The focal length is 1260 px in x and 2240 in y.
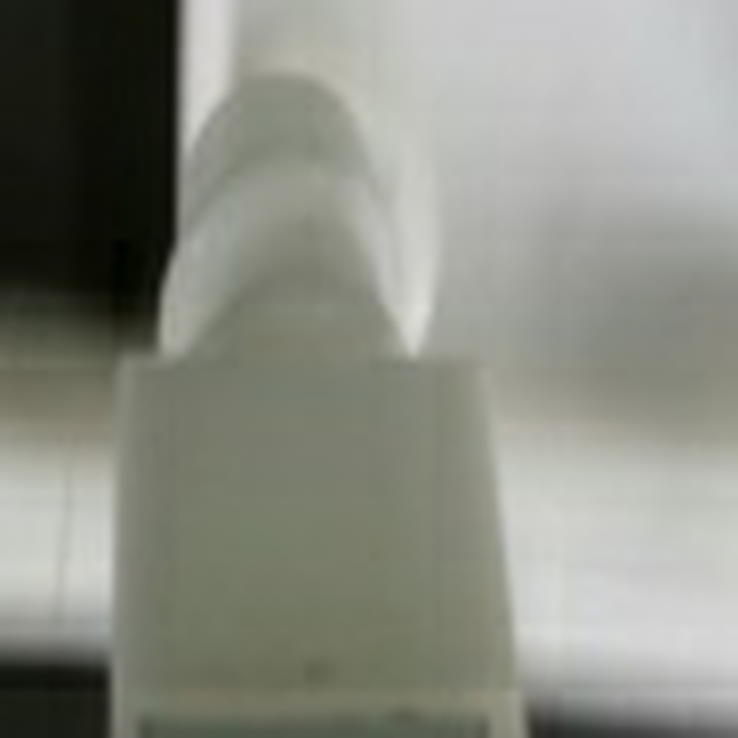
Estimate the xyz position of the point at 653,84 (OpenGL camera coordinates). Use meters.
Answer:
(0.050, 0.028, -0.234)

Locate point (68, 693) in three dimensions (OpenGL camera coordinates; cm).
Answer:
(-6.5, -3.9, -26.8)

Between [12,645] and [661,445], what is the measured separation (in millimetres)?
134

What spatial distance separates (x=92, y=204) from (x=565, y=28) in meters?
0.087

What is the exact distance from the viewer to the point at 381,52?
8.94 inches

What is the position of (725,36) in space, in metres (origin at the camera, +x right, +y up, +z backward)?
(0.062, 0.032, -0.233)

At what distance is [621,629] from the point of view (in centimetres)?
23.4

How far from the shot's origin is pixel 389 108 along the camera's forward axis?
0.230 metres

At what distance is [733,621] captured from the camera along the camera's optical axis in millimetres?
236

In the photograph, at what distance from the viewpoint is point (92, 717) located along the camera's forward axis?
0.887 ft

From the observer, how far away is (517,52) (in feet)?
0.754

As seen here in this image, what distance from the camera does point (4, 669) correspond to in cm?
26.5

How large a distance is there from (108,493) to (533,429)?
7.5cm

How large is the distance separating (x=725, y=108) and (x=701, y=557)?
45 mm

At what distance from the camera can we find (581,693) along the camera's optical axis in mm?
278

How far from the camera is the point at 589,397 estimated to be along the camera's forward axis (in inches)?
9.38
